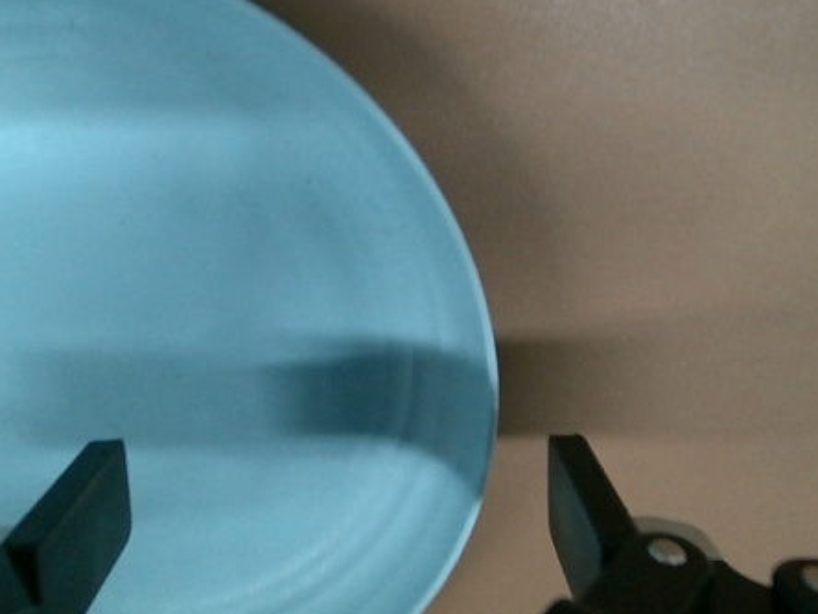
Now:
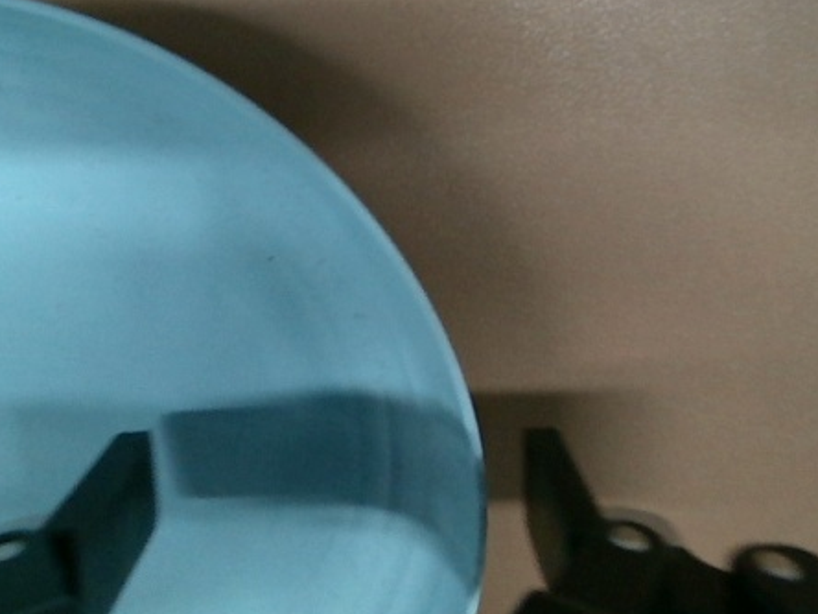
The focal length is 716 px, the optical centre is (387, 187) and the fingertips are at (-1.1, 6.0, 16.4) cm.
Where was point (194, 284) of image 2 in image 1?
[244, 218]
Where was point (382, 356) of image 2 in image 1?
[416, 297]
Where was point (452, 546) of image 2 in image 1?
[458, 468]
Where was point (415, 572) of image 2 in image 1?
[421, 489]
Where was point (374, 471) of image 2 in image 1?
[394, 407]
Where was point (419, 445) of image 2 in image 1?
[440, 385]
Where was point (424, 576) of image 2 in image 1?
[429, 492]
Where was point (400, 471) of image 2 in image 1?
[418, 406]
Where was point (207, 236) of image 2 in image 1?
[257, 169]
